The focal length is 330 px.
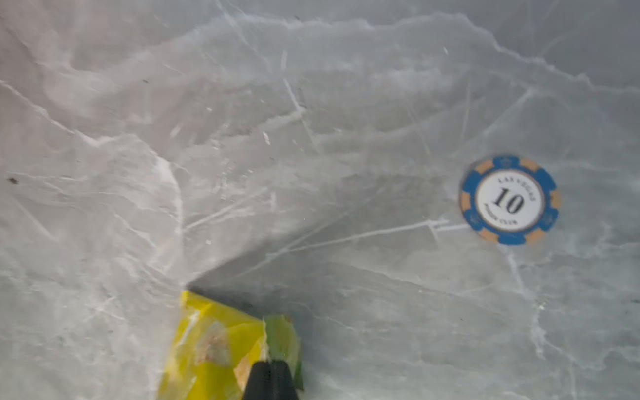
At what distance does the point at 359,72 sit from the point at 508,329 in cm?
14.4

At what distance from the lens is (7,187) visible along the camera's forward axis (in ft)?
0.794

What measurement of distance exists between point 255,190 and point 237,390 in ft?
0.332

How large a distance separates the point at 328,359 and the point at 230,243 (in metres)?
0.083

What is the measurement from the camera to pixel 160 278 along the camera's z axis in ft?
0.684

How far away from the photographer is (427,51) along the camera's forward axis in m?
0.192

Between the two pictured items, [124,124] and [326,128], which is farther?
[124,124]

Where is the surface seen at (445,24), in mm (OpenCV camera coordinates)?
(66, -90, 191)

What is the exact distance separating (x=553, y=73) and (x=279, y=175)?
0.146 m

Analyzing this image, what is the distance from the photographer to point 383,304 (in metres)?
0.184

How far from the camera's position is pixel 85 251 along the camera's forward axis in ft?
0.728

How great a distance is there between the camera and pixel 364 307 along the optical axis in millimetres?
185

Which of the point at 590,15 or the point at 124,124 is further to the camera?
the point at 124,124

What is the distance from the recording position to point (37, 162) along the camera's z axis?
0.238m

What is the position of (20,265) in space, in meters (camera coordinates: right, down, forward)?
(-0.238, 0.049, 0.232)

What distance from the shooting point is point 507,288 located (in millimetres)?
175

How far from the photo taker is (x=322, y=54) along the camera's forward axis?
0.662ft

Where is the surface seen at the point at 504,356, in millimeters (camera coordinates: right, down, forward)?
(83, 68, 173)

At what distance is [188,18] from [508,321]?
256 millimetres

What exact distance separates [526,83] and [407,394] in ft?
0.514

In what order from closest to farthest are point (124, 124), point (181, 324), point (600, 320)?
point (600, 320) < point (181, 324) < point (124, 124)

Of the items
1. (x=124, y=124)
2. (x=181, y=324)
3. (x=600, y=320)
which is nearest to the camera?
(x=600, y=320)

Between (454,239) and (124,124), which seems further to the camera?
(124,124)
